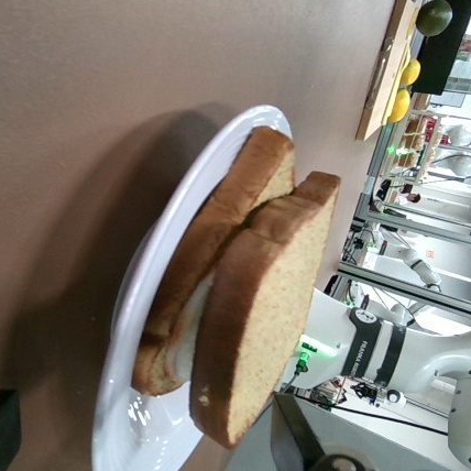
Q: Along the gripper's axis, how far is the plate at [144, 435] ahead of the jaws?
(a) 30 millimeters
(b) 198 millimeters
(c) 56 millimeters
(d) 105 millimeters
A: c
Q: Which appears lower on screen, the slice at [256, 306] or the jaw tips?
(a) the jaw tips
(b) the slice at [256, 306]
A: a
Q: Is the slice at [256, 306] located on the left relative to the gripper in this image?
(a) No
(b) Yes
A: a
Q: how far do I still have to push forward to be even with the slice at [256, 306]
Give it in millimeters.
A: 7 millimeters
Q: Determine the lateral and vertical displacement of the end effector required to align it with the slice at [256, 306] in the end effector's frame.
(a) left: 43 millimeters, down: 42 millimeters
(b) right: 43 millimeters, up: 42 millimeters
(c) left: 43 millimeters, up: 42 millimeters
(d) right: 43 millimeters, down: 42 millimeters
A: b
